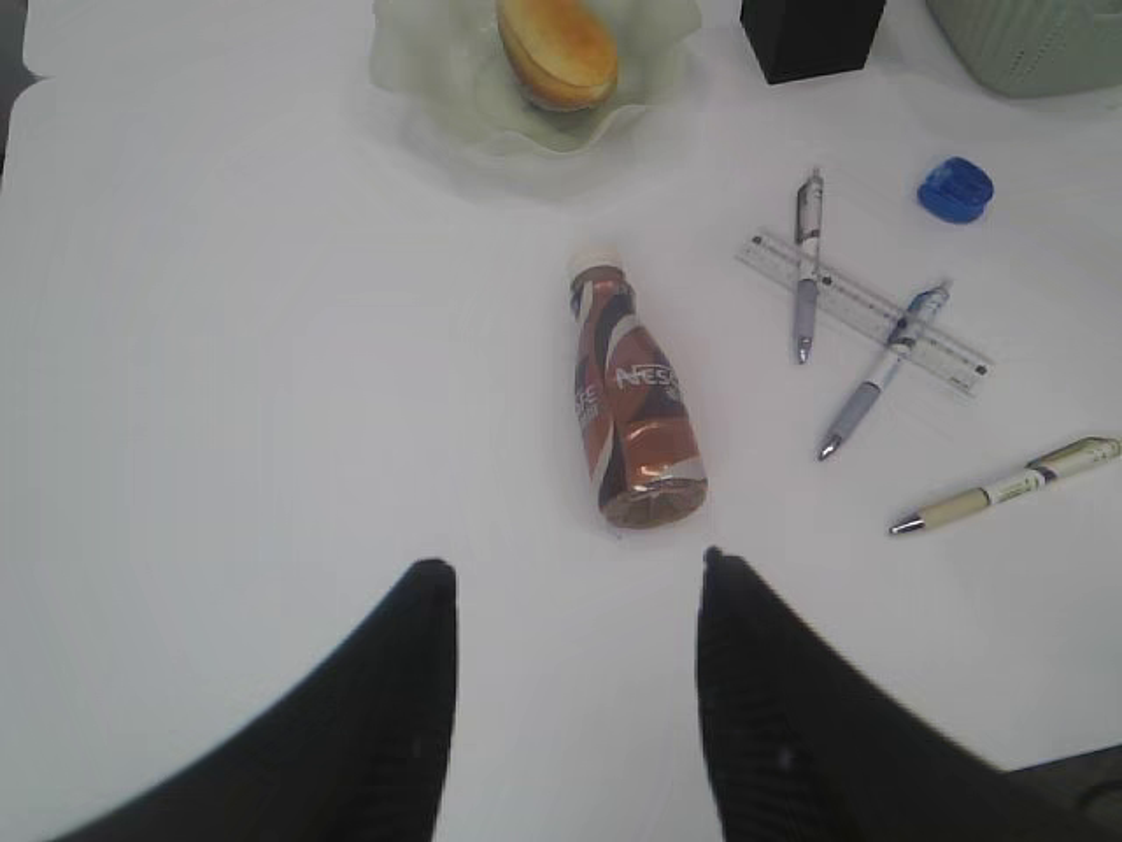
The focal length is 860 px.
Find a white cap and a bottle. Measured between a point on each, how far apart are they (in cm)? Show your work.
White cap: at (593, 255), depth ~ 50.5 cm
Bottle: at (640, 448), depth ~ 42.5 cm
Offset in the image plane ~ 11.0 cm
Depth offset = 50.5 - 42.5 = 8.0 cm
Straight-line distance = sqrt(offset in the image plane**2 + depth offset**2) = sqrt(11.0**2 + 8.0**2) = 13.6 cm
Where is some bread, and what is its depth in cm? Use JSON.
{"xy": [558, 48], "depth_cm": 55.3}
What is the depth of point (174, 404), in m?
0.506
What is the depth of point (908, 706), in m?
0.423
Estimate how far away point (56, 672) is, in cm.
43.9
